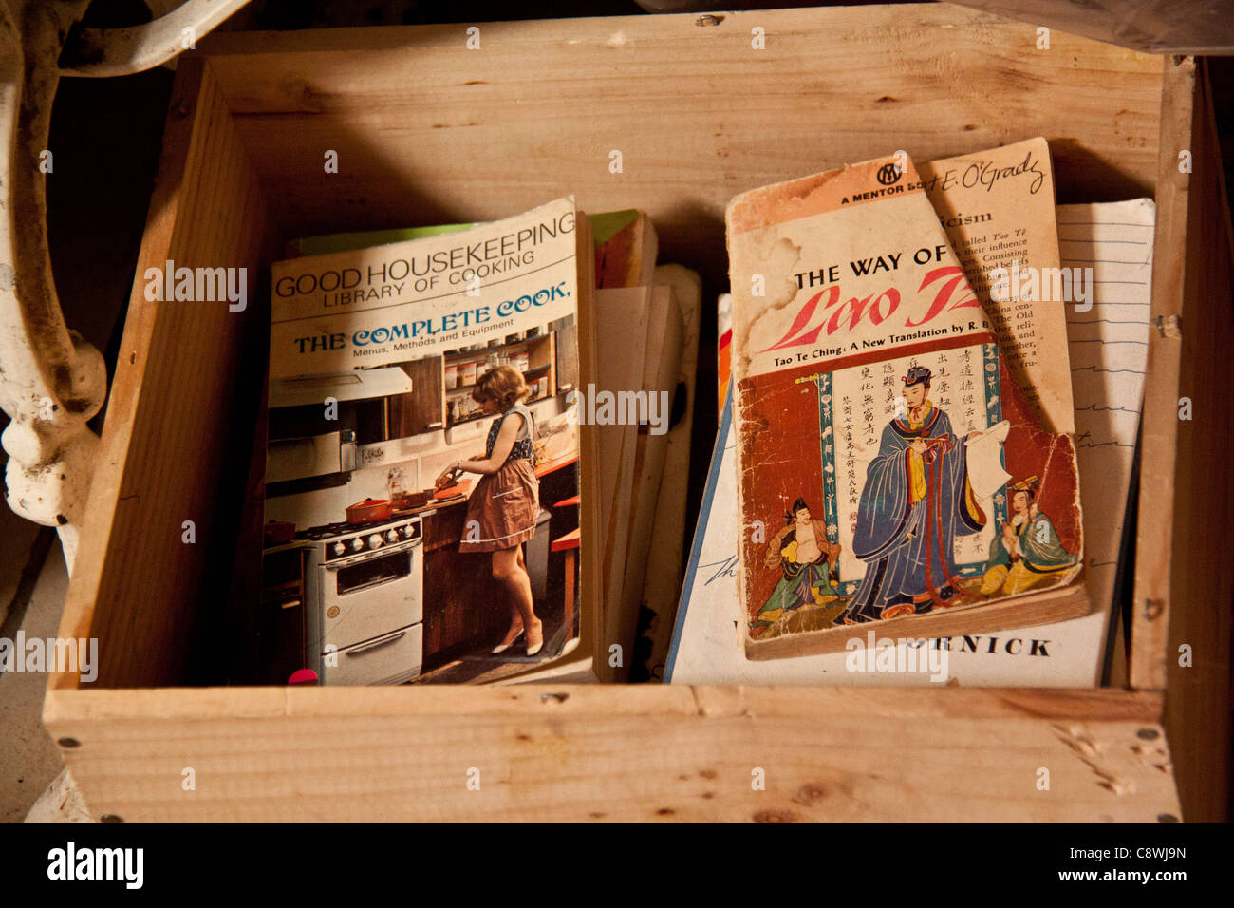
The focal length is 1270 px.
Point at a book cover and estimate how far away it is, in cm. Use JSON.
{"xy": [883, 428], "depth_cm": 45.1}
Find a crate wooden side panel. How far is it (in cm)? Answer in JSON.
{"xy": [616, 754], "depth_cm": 39.4}
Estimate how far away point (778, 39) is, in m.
0.489
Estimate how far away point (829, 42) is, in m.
0.489
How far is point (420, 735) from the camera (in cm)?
39.3
